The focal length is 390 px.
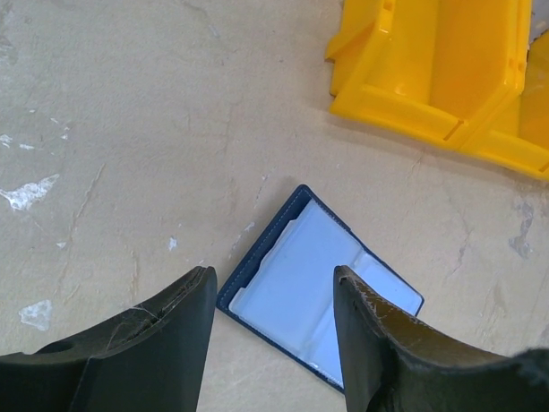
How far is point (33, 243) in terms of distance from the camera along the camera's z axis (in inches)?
9.00

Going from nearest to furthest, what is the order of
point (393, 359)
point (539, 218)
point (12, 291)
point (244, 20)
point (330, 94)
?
point (393, 359), point (12, 291), point (244, 20), point (330, 94), point (539, 218)

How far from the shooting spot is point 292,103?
0.962 feet

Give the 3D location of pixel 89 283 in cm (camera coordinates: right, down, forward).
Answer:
(-11.2, 4.7, 23.8)

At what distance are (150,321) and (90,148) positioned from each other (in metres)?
0.186

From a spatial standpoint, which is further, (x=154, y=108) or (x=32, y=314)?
(x=154, y=108)

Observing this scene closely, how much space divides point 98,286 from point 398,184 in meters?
0.240

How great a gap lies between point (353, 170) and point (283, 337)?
140 mm

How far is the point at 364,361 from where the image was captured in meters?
0.086

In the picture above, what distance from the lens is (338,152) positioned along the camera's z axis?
1.003 ft

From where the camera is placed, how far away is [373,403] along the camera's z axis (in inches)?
3.02

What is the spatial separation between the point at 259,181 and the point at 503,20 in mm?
216

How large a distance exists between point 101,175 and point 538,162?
36.0cm

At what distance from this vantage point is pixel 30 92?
232 mm

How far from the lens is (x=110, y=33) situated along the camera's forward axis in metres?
0.250

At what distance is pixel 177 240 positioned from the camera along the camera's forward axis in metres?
0.258

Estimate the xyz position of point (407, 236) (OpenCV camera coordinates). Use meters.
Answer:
(0.115, 0.026, 0.327)

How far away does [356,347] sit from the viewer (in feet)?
0.316

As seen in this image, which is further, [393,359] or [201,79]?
[201,79]

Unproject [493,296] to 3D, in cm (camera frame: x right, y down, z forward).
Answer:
(21.4, 8.8, 36.1)

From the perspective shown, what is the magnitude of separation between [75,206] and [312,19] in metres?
0.220

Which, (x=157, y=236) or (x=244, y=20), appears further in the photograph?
(x=244, y=20)

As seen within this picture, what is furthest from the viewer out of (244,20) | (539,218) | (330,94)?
(539,218)
